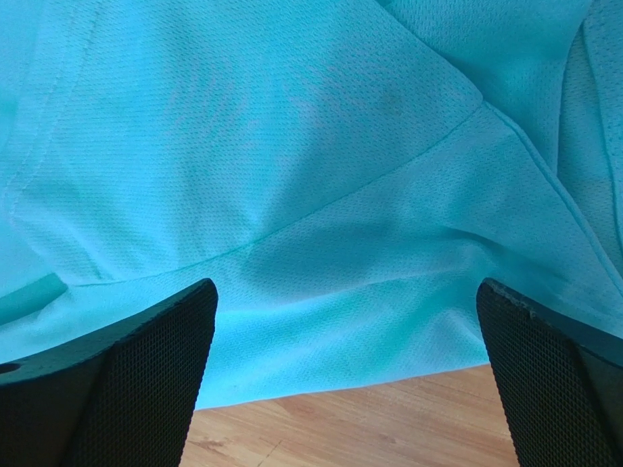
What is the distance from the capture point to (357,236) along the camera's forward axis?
6.43 inches

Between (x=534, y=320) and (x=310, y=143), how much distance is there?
9.2cm

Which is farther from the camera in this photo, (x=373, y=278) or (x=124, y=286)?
(x=124, y=286)

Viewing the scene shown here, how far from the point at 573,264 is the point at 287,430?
0.571 feet

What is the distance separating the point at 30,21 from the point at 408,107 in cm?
14.7

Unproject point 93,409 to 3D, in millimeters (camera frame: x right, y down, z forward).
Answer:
(-38, 31, 81)

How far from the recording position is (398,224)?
157mm

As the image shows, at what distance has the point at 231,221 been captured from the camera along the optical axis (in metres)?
0.174

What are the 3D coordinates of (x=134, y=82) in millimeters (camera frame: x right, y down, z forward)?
(-65, -56, 167)

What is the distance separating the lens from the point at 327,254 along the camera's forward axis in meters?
0.168

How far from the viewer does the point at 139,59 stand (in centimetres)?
16.3

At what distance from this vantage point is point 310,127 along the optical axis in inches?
5.97

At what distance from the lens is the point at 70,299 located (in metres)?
0.219

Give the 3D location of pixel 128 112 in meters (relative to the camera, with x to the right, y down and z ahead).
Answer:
(-0.069, -0.046, 0.173)

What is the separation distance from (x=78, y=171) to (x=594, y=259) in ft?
0.650

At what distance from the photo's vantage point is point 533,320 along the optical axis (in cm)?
9.7

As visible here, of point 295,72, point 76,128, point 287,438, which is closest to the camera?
point 295,72

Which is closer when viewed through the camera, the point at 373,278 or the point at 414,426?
the point at 373,278

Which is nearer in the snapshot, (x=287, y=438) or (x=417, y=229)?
(x=417, y=229)

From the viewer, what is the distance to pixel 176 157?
0.173 meters

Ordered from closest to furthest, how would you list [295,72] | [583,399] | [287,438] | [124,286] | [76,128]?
[583,399], [295,72], [76,128], [124,286], [287,438]

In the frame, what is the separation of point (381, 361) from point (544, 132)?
113 mm

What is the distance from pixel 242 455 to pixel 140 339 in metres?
0.198
